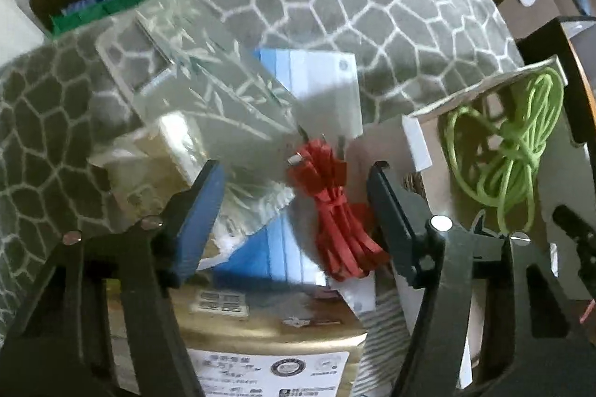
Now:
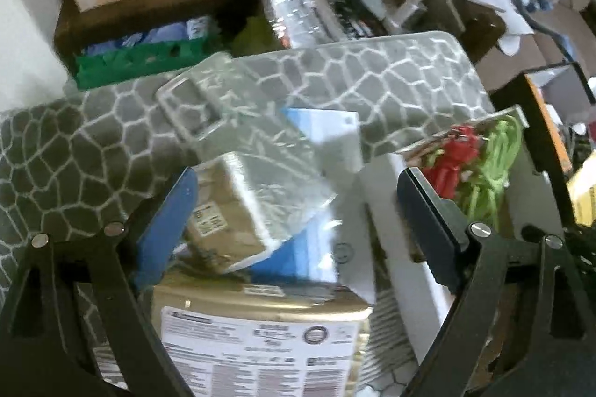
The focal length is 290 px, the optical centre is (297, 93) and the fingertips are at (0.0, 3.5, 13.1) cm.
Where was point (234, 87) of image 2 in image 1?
[189, 25]
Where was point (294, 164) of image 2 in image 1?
[266, 127]
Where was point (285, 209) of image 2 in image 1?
[253, 190]
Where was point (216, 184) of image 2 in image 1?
[153, 158]
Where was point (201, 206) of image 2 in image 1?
[140, 189]
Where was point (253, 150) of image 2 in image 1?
[209, 108]
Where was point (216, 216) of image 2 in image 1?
[155, 202]
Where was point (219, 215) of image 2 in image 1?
[157, 202]
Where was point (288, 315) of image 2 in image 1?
[252, 345]
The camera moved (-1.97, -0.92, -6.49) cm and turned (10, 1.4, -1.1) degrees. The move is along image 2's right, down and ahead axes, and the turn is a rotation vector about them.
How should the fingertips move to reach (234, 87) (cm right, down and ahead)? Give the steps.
In image 1: (189, 25)
Lens distortion: too large to triangulate
Depth ~ 24.1 cm
Right of the camera = (x - centre x) * depth / focal length = (234 - 297) * 24.1 / 290 = -5.2 cm
Down from the camera = (y - centre y) * depth / focal length = (87 - 93) * 24.1 / 290 = -0.5 cm
Offset = (right, down, depth) - fingertips = (-5.2, -0.5, 24.1) - (0.0, 3.5, 13.1) = (-5.2, -4.0, 11.0) cm
Between the fingers? no
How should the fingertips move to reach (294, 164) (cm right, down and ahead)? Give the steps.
In image 1: (266, 127)
Lens distortion: small
Without the rotation = (266, 127) rotated by (-10, -1.4, 1.1) degrees = (256, 179)
Shift in x = 256 - 294 = -38 px
Pixels from centre = 256 - 297 = -41 px
Depth = (focal length * move right - pixels from centre * move ahead) / shift = (290 * (-1.97) - (-41) * (-6.49)) / (-38) = (-571.3 - 266.09) / (-38) = -837.39 / (-38) = 22.0 cm
Right of the camera = (x - centre x) * depth / focal length = (294 - 297) * 22.0 / 290 = -0.2 cm
Down from the camera = (y - centre y) * depth / focal length = (164 - 93) * 22.0 / 290 = 5.4 cm
Offset = (right, down, depth) - fingertips = (-0.2, 5.4, 22.0) - (0.0, 3.5, 13.1) = (-0.2, 1.9, 8.9) cm
Between the fingers? no
